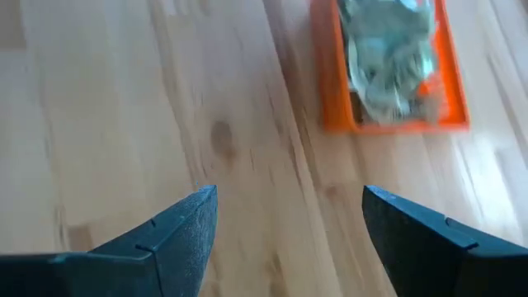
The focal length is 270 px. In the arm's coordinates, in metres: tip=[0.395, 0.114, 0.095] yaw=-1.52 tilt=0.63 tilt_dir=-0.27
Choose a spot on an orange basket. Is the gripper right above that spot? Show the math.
Orange basket: pixel (341, 107)
Where the gripper would land: (250, 203)
Offset right in the image ~ 0.055 m
Offset up in the image ~ 0.065 m
Image right, in the arm's axes = (cos(yaw), sin(yaw)) = (cos(-1.52), sin(-1.52)) = (0.051, -0.999)
Image up, in the arm's axes = (-sin(yaw), cos(yaw)) = (0.999, 0.051)
Move = offset right * image right + offset up * image up = 0.055 * (0.051, -0.999) + 0.065 * (0.999, 0.051) = (0.068, -0.052) m
Goal = tip + move = (0.395, 0.114) + (0.068, -0.052) = (0.463, 0.062) m
Length of the move = sqrt(0.068**2 + (-0.052)**2) = 0.086 m
Lined up (within 0.02 m)? 0.086 >= 0.02, so no
